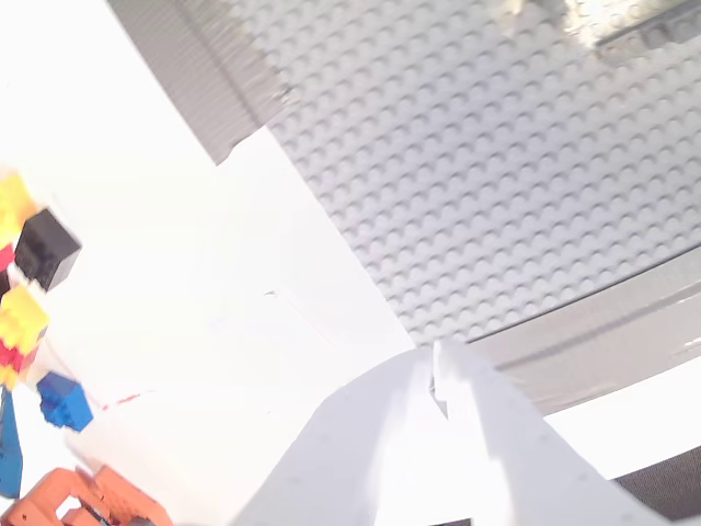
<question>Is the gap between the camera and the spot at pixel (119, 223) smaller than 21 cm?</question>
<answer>Nope</answer>
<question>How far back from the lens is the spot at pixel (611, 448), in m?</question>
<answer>0.240 m</answer>
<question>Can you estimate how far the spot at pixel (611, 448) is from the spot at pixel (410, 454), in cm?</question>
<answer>9.8 cm</answer>
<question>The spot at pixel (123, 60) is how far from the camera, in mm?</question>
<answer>228 mm</answer>
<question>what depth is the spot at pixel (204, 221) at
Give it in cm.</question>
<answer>25.3 cm</answer>
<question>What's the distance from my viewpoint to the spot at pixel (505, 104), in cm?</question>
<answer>19.3 cm</answer>
